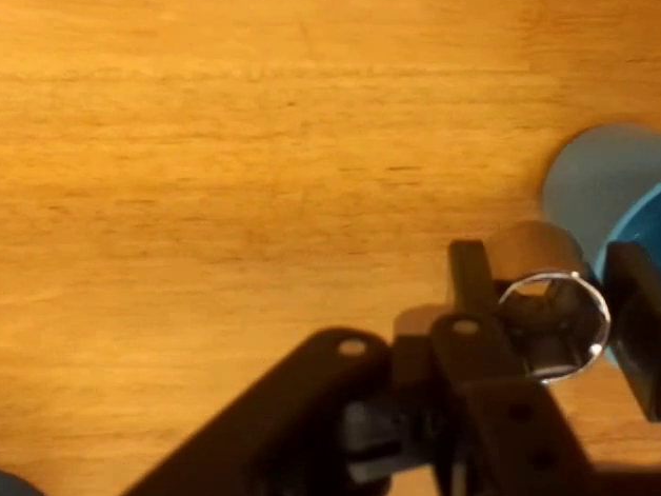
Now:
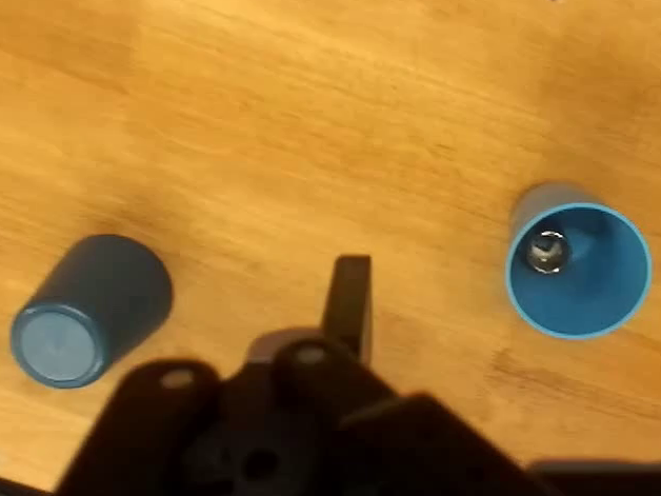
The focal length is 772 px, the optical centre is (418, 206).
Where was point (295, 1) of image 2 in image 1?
[72, 14]
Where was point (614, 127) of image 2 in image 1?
[652, 53]
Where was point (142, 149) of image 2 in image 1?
out of view
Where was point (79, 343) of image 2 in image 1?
out of view
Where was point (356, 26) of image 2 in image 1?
[193, 24]
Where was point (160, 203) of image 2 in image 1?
out of view
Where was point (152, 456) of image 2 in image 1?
on the gripper
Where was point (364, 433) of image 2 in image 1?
on the gripper
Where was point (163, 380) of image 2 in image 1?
on the gripper
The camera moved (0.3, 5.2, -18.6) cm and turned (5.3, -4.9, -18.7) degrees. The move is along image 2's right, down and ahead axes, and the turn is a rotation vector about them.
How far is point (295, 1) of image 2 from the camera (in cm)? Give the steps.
Same point in image 1: (72, 14)
Lens distortion: small
With the camera's turn undone = (72, 14) rotated by (-5.3, 4.9, 18.7) degrees = (218, 7)
Parallax in x = 218 − 295 = -77 px
Pixels from centre = 218 − 418 = -200 px
Depth = (focal length × move right − pixels from centre × move ahead) ÷ parallax = (772 × 0.3 − (-200) × (-18.6)) ÷ (-77) = (231.6 − 3720) ÷ (-77) = -3488.4 ÷ (-77) = 45.3 cm
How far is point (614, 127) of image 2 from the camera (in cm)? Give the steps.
Same point in image 1: (652, 53)
Lens distortion: small
With the camera's turn undone = (652, 53) rotated by (-5.3, 4.9, 18.7) degrees = (749, 216)
Parallax in x = 749 − 614 = 135 px
Pixels from centre = 749 − 418 = 331 px
Depth = (focal length × move right − pixels from centre × move ahead) ÷ parallax = (772 × 0.3 − 331 × (-18.6)) ÷ 135 = (231.6 − (-6156.6)) ÷ 135 = 6388.2 ÷ 135 = 47.3 cm
